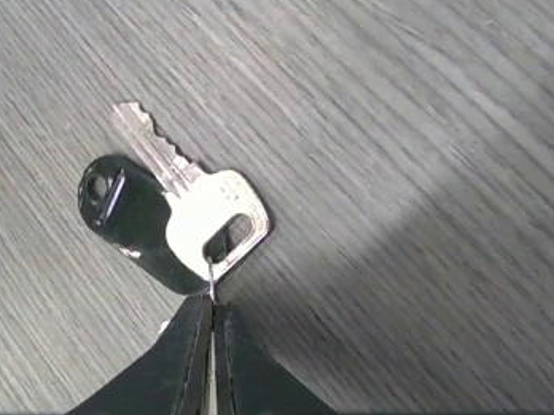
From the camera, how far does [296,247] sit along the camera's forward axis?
14.2 cm

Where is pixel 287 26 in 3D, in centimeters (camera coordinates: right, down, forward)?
(0.2, -4.0, 13.9)

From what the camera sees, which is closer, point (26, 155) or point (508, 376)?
point (508, 376)

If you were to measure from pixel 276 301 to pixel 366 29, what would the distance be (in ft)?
0.206

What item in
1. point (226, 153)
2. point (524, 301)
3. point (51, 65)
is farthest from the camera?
point (51, 65)

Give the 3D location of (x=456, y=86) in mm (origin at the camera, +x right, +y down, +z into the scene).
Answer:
(34, -23, 126)

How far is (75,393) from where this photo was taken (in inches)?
6.88

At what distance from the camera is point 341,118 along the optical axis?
136mm

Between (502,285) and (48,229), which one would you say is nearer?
(502,285)

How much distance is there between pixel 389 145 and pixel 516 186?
0.026 metres

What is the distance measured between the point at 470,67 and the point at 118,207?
8.7 centimetres

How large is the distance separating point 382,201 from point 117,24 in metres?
0.082

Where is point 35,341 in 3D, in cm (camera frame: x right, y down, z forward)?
(-7.3, 4.0, 18.0)

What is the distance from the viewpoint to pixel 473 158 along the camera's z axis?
0.125 metres

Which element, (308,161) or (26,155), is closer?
(308,161)

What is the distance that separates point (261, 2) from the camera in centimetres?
14.2

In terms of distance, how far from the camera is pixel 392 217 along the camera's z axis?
0.133 m

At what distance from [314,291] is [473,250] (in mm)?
35

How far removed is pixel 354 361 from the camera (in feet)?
0.454

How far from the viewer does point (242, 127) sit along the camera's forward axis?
14.6 centimetres

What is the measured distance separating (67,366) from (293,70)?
0.348 ft

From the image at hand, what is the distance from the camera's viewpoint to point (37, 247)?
17.7 centimetres

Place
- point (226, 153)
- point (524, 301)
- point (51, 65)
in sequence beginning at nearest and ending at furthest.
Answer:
1. point (524, 301)
2. point (226, 153)
3. point (51, 65)
